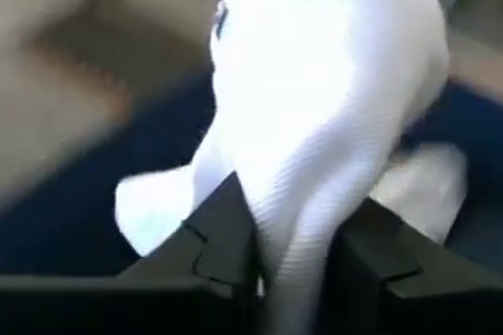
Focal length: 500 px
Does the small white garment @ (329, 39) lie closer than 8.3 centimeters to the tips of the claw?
yes

